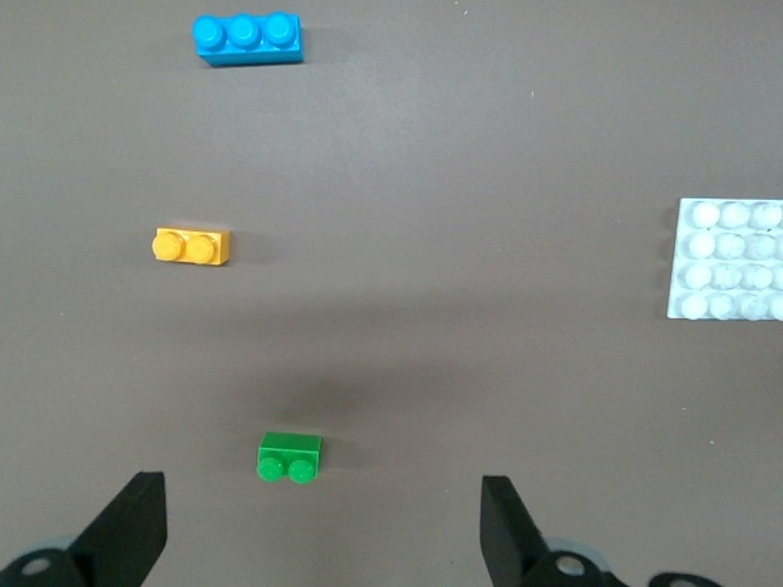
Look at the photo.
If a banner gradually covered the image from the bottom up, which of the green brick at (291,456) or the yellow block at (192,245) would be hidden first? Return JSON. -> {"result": "the green brick"}
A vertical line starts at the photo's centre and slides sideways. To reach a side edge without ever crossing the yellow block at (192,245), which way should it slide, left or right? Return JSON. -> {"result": "right"}
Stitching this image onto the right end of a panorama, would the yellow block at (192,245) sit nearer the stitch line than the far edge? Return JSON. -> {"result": "yes"}
